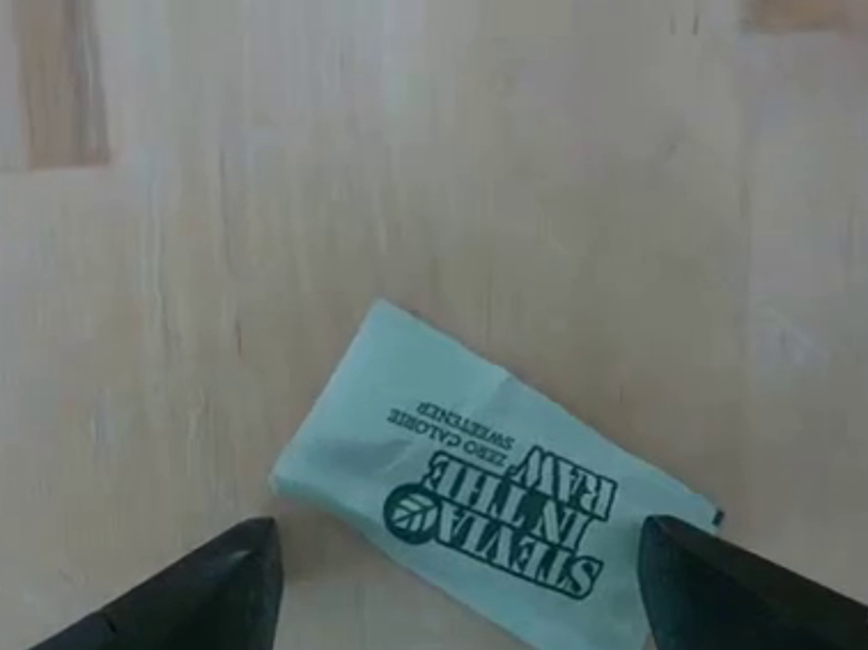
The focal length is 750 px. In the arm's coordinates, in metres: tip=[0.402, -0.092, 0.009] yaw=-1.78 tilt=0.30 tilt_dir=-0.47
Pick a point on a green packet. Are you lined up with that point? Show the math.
Green packet: pixel (483, 488)
Going straight down, the gripper lands at: (463, 548)
Offset right in the picture ≈ 0.001 m
Offset up in the picture ≈ 0.009 m
Picture right, in the arm's axes = (cos(yaw), sin(yaw)) = (cos(-1.78), sin(-1.78)) = (-0.208, -0.978)
Picture up, in the arm's axes = (-sin(yaw), cos(yaw)) = (0.978, -0.208)
Move = offset right * picture right + offset up * picture up = 0.001 * (-0.208, -0.978) + 0.009 * (0.978, -0.208) = (0.009, -0.003) m
Target = tip + move = (0.402, -0.092) + (0.009, -0.003) = (0.411, -0.095) m
Distance to move = sqrt(0.009^2 + (-0.003)^2) = 0.009 m
Lined up (within 0.02 m)? 0.009 < 0.02, so yes
